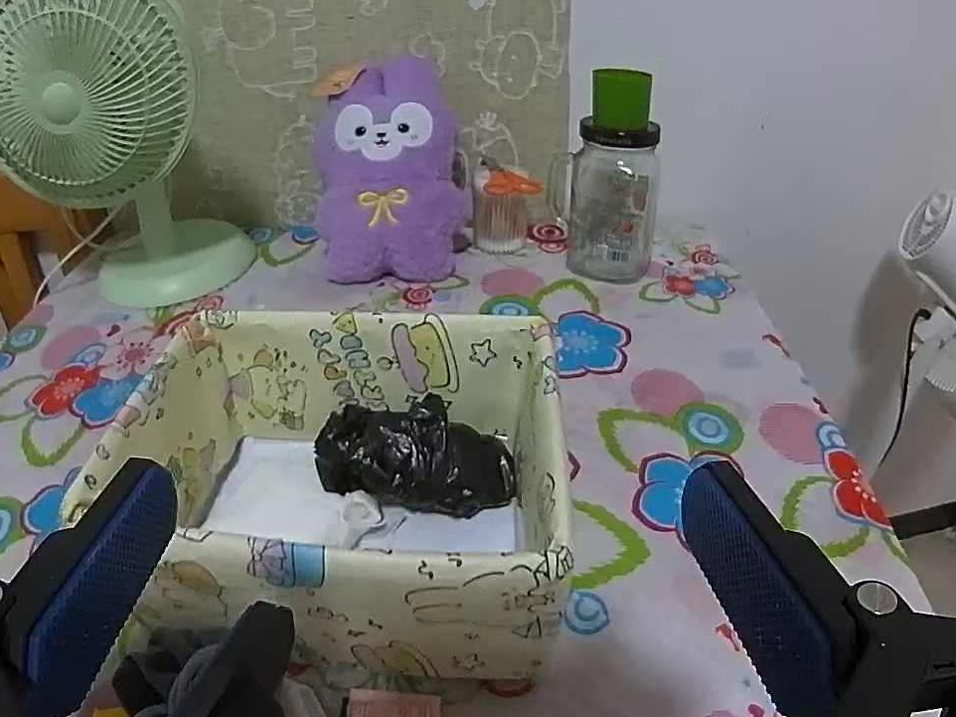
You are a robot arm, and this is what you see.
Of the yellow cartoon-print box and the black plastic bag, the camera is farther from the yellow cartoon-print box.
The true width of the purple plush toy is 124 millimeters.
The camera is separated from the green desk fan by 392 millimeters.
